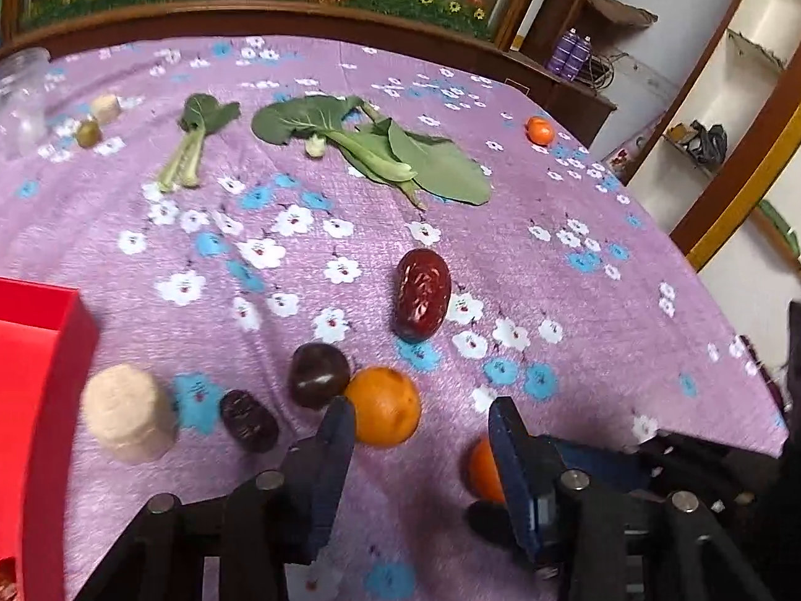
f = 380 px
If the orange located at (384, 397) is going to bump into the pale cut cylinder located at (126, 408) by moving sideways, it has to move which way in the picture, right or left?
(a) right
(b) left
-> b
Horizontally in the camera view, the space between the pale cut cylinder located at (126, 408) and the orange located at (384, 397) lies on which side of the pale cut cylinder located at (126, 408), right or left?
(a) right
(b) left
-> a
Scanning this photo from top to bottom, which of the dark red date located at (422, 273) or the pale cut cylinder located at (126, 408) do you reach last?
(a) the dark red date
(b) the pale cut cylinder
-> b
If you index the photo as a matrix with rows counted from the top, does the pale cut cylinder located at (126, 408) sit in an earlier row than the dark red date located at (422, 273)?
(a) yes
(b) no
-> b
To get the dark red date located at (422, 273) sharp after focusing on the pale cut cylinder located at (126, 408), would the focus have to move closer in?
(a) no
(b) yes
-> a
